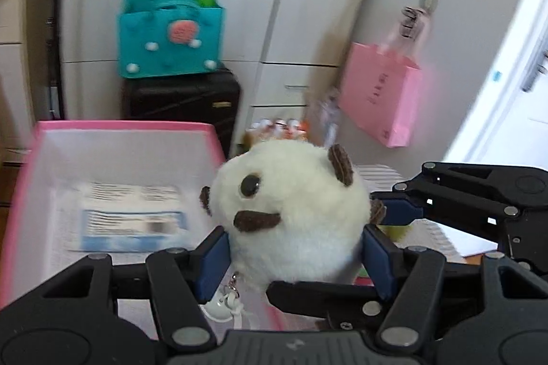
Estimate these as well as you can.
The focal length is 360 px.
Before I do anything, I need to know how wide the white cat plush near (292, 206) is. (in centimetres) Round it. roughly 6 cm
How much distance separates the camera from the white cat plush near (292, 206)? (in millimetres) Roughly 134 mm.
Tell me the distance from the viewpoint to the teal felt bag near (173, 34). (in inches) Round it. It's 34 in away.
